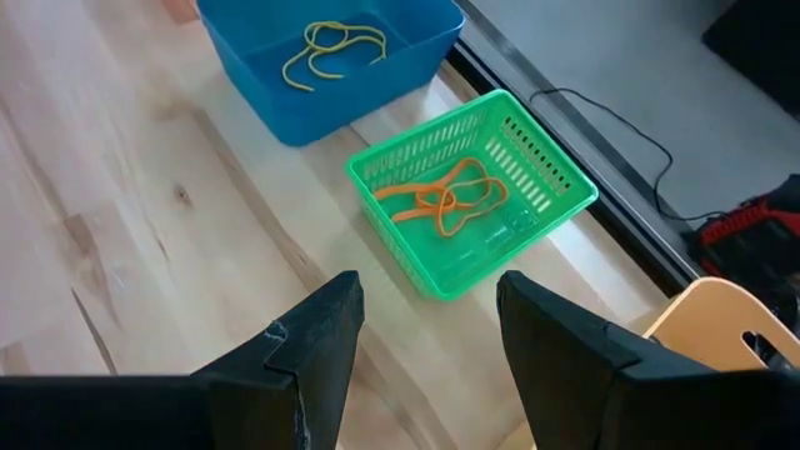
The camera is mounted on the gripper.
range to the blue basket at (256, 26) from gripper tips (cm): 33
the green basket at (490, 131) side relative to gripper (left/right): right
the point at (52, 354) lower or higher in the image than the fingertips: lower
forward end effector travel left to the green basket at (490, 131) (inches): 10
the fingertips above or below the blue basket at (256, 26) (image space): below
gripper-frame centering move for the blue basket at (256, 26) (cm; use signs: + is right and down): (-13, -9)
